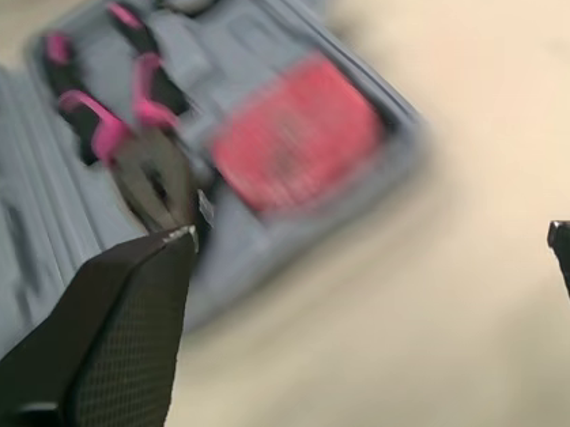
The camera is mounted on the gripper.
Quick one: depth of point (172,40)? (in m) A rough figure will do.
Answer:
About 0.26 m.
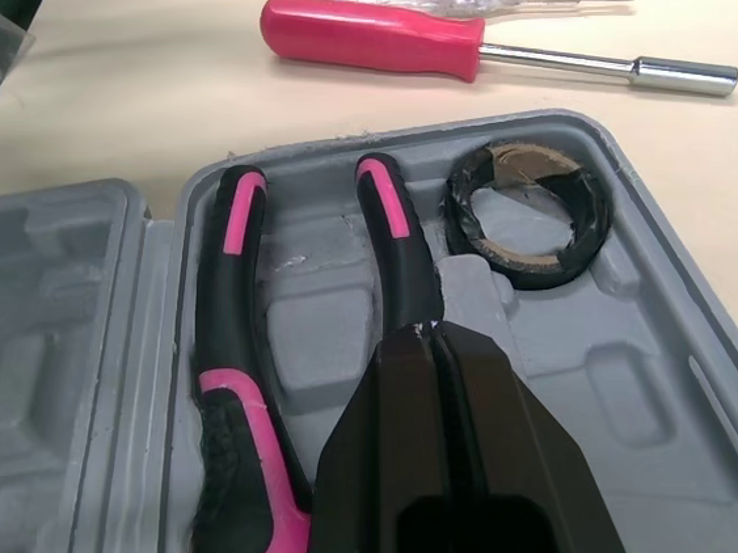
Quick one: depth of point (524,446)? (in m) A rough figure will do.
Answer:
About 0.06 m.
